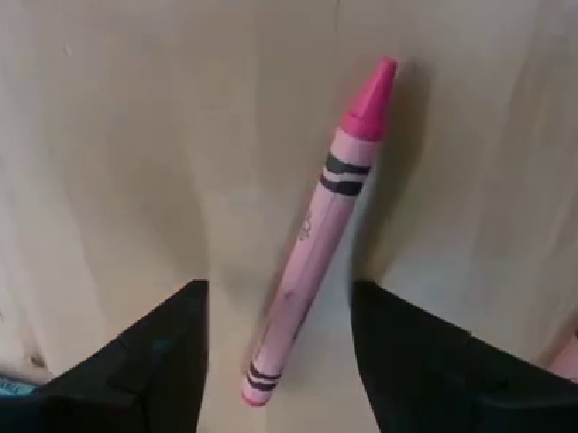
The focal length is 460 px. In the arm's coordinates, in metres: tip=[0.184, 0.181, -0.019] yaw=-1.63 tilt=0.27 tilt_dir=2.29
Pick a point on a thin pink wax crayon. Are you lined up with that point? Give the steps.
Thin pink wax crayon: pixel (315, 234)
Spot straight below the gripper: (286, 303)
Offset right in the image ~ 0.006 m
Offset up in the image ~ 0.025 m
Image right, in the arm's axes = (cos(yaw), sin(yaw)) = (cos(-1.63), sin(-1.63)) = (-0.059, -0.998)
Image up, in the arm's axes = (-sin(yaw), cos(yaw)) = (0.998, -0.059)
Move = offset right * image right + offset up * image up = 0.006 * (-0.059, -0.998) + 0.025 * (0.998, -0.059) = (0.025, -0.007) m
New position = tip + move = (0.184, 0.181) + (0.025, -0.007) = (0.209, 0.174) m
Length of the move = sqrt(0.025**2 + (-0.007)**2) = 0.026 m
Lined up (within 0.02 m)? 0.026 >= 0.02, so no
